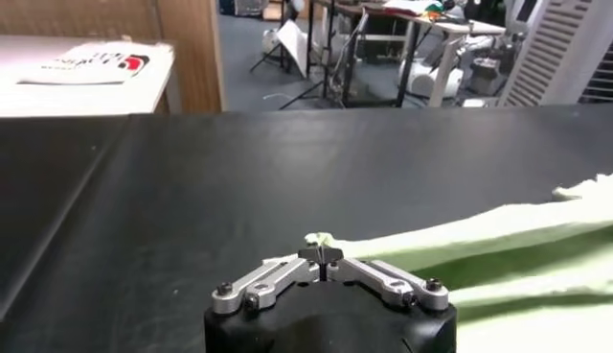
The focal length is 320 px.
The camera depth at the spot at (x=557, y=74) is 1.24 m.
Straight-line distance, the spot at (x=388, y=66) to the spot at (x=91, y=175): 3.76 m.
The camera depth at the spot at (x=288, y=58) is 3.41 m.
The range from the camera to the spot at (x=91, y=175) is 0.40 m.
The spot at (x=28, y=196) appears at a camera distance of 0.36 m.
The camera sees the spot at (x=388, y=66) at a depth of 3.71 m.
The photo places the spot at (x=321, y=211) at a depth of 0.38 m.
